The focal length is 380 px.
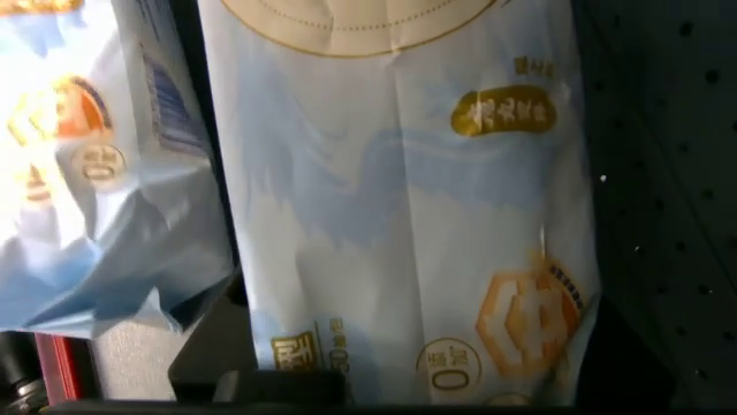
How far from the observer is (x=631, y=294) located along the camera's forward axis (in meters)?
0.207

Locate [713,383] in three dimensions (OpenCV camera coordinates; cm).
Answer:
(17.5, 8.8, 19.0)

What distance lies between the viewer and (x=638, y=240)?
0.200 metres

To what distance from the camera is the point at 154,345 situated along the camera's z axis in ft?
0.609

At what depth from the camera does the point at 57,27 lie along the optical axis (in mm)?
115

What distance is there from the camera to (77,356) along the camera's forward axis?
0.178 meters

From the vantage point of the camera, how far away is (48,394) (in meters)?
0.175

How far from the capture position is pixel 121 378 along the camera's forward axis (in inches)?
7.13

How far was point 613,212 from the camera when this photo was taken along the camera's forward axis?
20.4 cm

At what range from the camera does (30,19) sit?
4.54 inches
